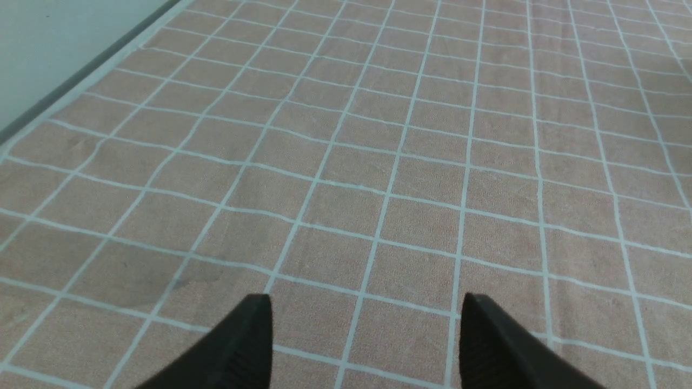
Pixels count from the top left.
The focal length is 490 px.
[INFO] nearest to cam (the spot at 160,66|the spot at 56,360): spot at 56,360
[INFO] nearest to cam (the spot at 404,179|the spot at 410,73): spot at 404,179
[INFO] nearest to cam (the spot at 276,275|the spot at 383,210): spot at 276,275
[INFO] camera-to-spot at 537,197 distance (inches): 12.0
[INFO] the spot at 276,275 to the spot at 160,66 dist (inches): 8.7
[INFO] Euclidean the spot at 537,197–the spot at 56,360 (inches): 10.6
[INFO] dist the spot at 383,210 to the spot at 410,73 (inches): 6.4
